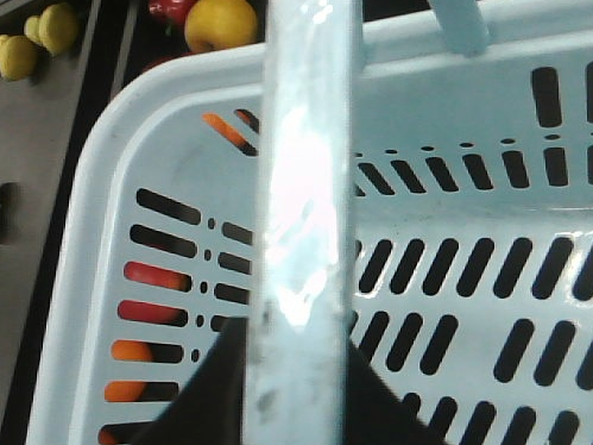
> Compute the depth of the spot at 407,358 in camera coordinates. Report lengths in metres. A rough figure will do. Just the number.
0.31
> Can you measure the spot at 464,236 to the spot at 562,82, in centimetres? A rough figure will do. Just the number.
13
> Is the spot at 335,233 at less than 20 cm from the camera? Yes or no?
yes
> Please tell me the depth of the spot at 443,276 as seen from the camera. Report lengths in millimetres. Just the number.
312
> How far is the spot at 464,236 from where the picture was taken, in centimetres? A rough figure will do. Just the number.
31
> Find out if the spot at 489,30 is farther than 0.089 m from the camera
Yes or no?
yes
